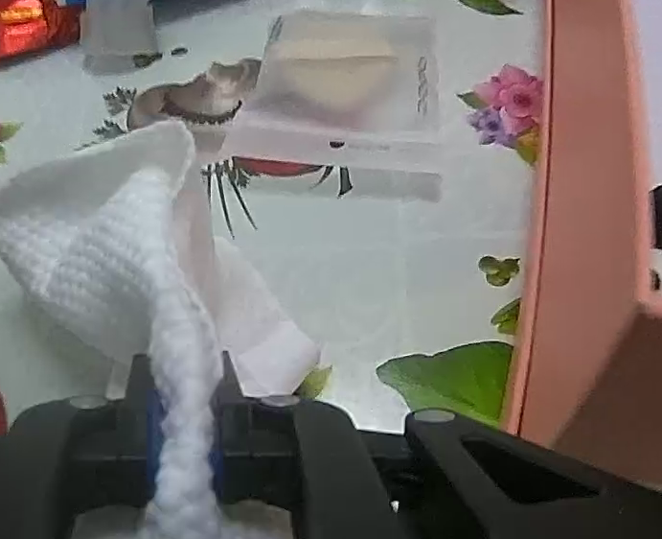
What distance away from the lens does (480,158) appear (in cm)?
27.0

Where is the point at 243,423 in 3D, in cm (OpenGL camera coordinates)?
(-1.2, -2.3, -10.2)

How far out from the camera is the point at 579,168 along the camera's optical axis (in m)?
0.17

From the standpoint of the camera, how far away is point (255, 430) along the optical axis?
0.10 metres

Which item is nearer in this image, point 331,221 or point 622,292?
point 622,292

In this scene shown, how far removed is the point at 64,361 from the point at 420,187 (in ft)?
0.46

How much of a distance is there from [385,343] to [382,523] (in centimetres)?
15.8

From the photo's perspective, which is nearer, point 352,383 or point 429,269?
point 352,383

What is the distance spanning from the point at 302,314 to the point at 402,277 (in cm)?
3.6

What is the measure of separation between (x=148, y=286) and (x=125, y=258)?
0.01 metres

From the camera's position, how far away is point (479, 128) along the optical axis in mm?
279

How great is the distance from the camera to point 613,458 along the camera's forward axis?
129 millimetres

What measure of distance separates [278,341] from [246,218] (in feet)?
0.34

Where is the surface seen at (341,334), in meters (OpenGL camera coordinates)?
(0.004, -0.021, -0.229)

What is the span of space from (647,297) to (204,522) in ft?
0.23

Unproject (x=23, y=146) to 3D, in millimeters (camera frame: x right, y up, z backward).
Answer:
(-131, 52, -280)

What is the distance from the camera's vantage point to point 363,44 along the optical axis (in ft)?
0.96

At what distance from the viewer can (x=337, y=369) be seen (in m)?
0.22

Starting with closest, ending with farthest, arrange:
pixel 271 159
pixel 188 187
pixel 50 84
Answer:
pixel 188 187 < pixel 271 159 < pixel 50 84

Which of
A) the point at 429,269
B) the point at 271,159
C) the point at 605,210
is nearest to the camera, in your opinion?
the point at 605,210

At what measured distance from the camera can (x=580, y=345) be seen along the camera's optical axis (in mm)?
127

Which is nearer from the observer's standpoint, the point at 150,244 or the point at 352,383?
the point at 150,244

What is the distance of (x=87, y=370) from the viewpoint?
8.77 inches
